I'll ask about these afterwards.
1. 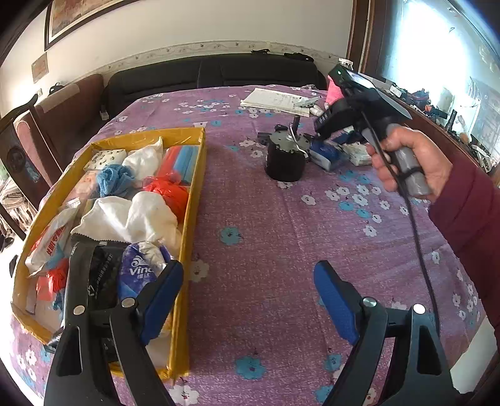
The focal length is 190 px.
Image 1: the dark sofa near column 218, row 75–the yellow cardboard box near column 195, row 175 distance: 1411 mm
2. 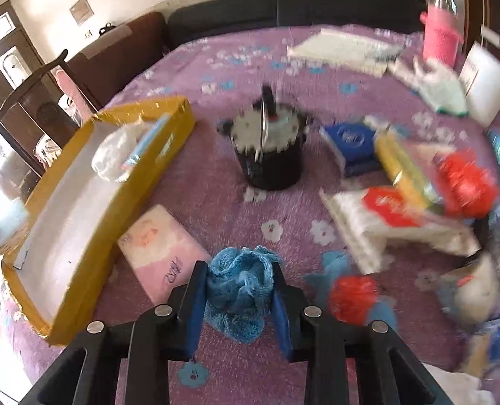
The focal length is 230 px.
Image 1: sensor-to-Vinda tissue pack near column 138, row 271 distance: 129 mm
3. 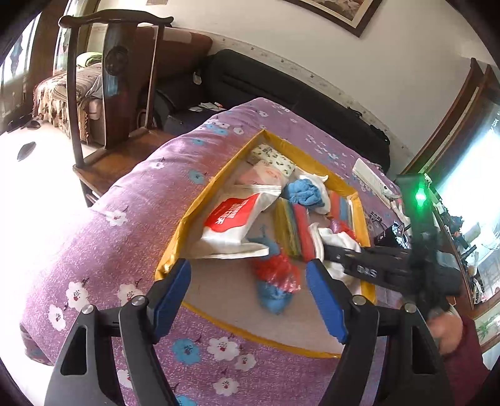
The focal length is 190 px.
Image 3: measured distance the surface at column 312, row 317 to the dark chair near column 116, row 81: 788 mm
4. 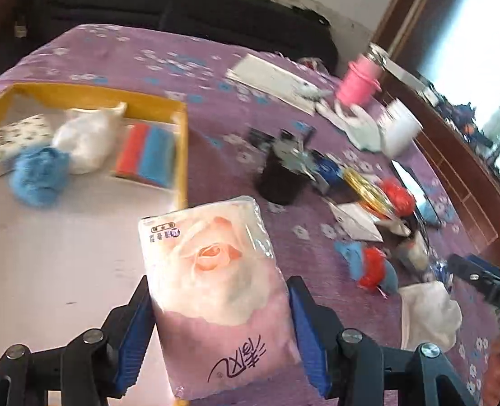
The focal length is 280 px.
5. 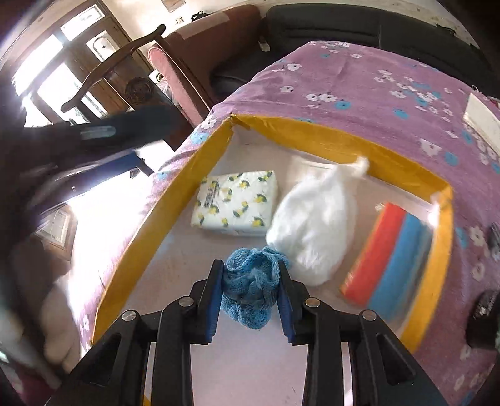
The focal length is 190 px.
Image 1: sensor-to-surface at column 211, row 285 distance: 163 mm
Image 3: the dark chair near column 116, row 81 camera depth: 417 mm
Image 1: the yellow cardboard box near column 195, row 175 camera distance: 199 mm
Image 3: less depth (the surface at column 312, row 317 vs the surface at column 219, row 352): The surface at column 219, row 352
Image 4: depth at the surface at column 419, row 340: 250 mm
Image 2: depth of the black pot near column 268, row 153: 162 mm
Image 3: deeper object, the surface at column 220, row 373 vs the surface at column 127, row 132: The surface at column 127, row 132
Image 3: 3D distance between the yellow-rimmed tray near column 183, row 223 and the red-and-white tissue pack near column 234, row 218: 44 mm
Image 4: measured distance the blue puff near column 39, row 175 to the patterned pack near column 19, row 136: 73 mm
